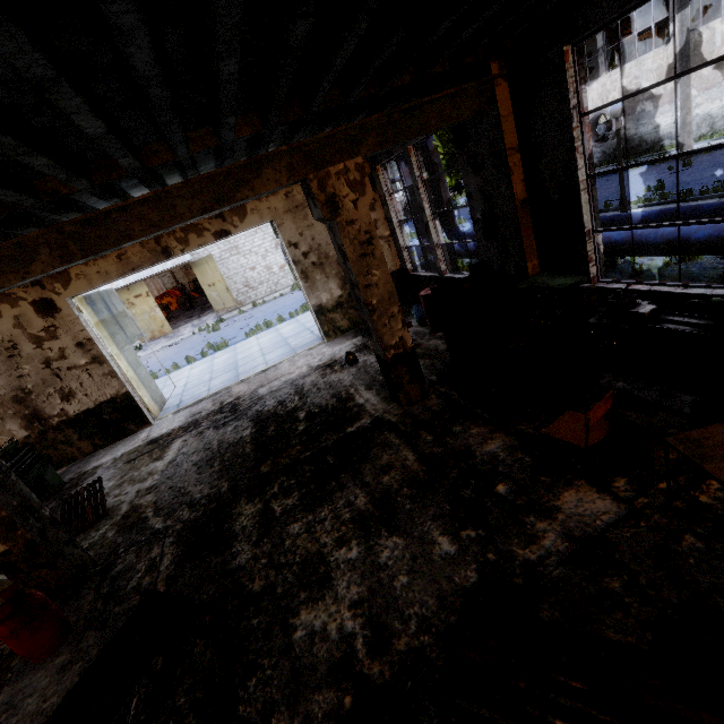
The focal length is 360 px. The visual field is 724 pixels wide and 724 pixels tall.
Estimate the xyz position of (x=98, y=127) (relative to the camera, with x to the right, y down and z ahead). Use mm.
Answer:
(-1951, -1741, 2686)

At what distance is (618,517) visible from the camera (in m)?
3.38

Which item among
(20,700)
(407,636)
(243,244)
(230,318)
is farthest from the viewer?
(243,244)

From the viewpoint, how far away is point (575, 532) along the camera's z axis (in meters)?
3.39

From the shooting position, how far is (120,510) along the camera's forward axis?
265 inches

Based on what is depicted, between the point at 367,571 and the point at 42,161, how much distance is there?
4.68m

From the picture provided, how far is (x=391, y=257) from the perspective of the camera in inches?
454

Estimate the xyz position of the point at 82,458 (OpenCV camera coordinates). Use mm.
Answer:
(-7710, 2664, 9969)

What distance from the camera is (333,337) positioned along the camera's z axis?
11539mm

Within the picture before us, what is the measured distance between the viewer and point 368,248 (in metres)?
5.37

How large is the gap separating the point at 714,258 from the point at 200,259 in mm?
26317

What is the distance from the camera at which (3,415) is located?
9.12m

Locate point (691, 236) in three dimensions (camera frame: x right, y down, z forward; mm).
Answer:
(5473, -2075, 6008)

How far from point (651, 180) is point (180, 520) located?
71.7ft

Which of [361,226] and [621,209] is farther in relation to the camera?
[621,209]

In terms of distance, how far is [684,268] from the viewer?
7547 millimetres

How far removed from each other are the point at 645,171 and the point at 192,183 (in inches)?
915

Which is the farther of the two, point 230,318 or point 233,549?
point 230,318

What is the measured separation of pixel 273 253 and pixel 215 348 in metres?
13.7

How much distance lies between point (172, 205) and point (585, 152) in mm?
5520

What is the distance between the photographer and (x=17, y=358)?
351 inches

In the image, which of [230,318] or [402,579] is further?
[230,318]

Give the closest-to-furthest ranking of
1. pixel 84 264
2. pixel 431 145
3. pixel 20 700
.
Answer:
pixel 20 700
pixel 84 264
pixel 431 145
